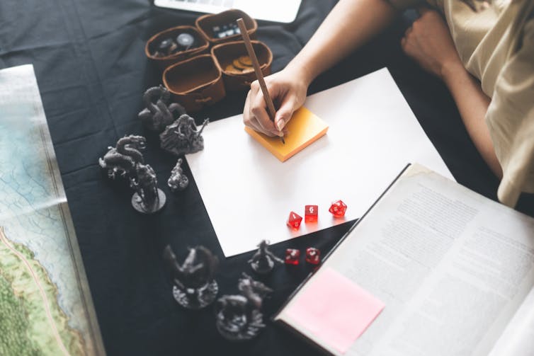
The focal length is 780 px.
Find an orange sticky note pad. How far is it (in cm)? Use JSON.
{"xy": [294, 136], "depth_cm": 95.9}
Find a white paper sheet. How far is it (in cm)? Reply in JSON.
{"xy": [316, 168], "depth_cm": 94.2}
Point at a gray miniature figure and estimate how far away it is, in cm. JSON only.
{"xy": [241, 310], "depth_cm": 80.8}
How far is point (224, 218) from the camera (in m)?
0.91
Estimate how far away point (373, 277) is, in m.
0.84
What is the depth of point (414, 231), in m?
0.86
